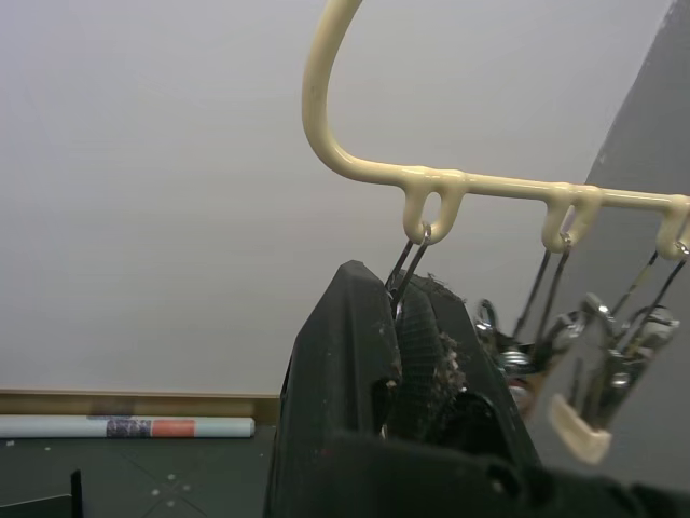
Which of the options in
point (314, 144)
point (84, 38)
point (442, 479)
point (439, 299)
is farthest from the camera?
point (84, 38)

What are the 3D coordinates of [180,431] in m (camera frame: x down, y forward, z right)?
(0.307, 0.749, -0.290)

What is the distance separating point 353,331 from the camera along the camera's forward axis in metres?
0.07

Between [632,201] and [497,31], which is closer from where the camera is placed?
[632,201]

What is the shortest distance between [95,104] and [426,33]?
0.43 m

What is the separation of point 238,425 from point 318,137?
751mm

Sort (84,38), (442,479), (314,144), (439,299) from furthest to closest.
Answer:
(84,38)
(314,144)
(439,299)
(442,479)

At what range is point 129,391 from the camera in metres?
0.77

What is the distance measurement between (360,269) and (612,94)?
2.396ft

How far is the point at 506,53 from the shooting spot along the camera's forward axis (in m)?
0.58

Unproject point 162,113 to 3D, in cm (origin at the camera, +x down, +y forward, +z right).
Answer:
(-18.9, 54.9, -23.6)

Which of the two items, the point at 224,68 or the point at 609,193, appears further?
the point at 224,68

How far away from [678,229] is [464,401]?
154 mm

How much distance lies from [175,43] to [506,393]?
577 mm

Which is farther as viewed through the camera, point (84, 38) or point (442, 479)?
point (84, 38)

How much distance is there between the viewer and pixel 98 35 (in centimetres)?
49.6

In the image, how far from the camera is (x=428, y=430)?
0.07 meters

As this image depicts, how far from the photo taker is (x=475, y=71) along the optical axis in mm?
583

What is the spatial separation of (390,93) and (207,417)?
0.65m

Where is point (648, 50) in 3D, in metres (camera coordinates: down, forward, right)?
(-0.305, 0.611, 0.447)

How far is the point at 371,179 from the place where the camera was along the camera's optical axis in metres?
0.12

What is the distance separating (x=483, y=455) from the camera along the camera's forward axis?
62mm

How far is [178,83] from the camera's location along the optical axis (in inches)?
21.06
